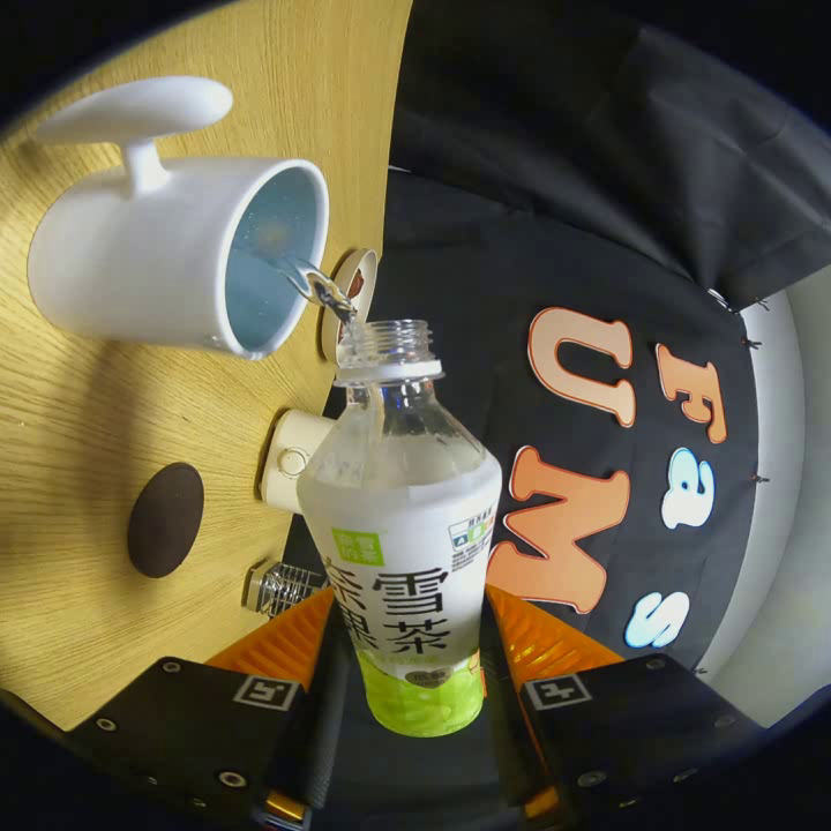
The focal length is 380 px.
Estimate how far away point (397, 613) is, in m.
0.10
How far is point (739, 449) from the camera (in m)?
0.85
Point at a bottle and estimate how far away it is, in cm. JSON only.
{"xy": [403, 477], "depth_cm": 8.6}
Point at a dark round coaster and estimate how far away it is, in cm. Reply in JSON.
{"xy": [167, 506], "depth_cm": 22.1}
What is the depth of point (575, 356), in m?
0.78
